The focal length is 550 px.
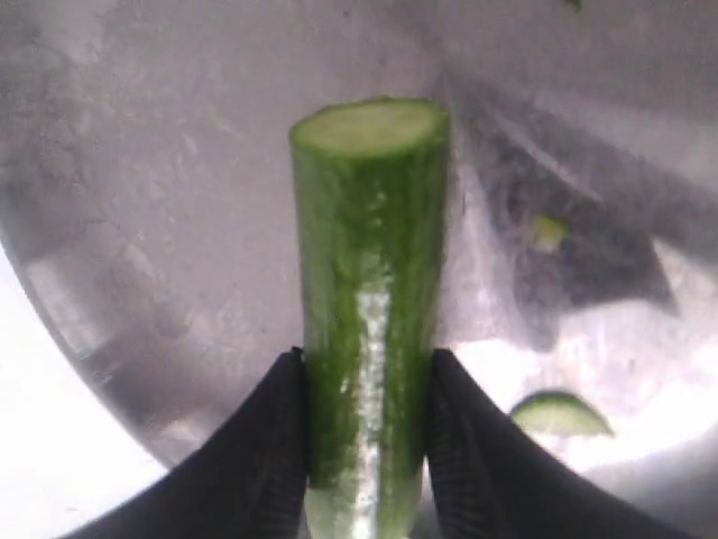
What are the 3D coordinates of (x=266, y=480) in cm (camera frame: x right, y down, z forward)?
(-1.2, 3.2, 7.5)

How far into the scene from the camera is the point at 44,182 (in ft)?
0.531

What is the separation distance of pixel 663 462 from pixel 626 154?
7.4 cm

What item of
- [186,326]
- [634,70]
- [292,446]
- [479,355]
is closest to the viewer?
[292,446]

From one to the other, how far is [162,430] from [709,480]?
14.7 cm

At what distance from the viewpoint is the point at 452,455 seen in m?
0.087

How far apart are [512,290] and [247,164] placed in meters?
0.078

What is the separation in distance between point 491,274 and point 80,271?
11.9 cm

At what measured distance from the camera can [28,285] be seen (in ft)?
0.529

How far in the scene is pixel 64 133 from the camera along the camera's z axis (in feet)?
0.525

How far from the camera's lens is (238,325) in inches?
6.45

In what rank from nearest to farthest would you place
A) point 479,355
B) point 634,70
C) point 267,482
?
point 267,482 < point 634,70 < point 479,355

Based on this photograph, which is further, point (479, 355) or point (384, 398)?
point (479, 355)

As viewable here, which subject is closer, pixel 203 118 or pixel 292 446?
pixel 292 446

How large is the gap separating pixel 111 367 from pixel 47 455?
0.061 meters

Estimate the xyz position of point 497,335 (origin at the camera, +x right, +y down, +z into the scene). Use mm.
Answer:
(36, 23, 141)

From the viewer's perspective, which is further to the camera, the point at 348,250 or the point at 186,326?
the point at 186,326

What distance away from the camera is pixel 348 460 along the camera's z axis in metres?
0.103

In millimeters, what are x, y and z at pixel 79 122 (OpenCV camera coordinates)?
(-80, -35, 159)

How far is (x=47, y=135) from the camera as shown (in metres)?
0.160

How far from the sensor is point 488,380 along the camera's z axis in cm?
14.4

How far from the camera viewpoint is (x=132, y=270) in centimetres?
16.7
